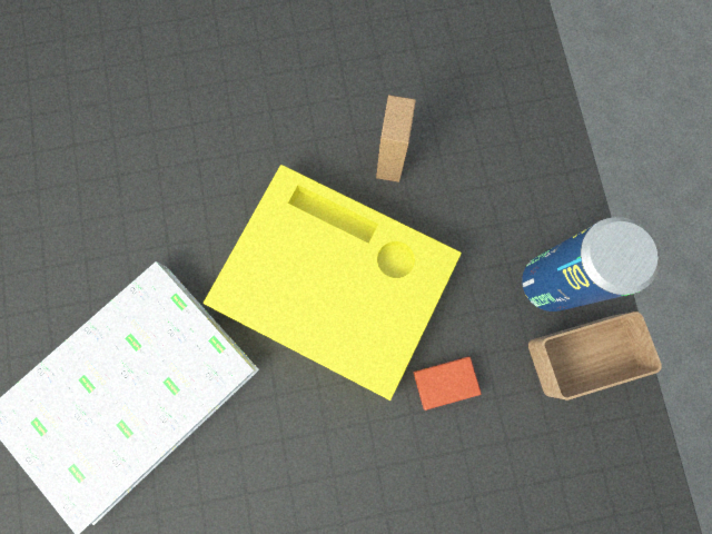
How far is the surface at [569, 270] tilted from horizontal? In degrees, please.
90
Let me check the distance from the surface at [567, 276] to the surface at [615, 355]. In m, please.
0.139
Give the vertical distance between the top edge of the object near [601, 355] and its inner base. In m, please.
0.034
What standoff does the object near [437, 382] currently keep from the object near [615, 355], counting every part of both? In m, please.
0.056
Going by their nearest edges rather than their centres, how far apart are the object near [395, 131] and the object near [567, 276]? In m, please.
0.141
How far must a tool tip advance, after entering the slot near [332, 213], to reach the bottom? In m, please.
0.019
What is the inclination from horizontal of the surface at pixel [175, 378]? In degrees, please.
0
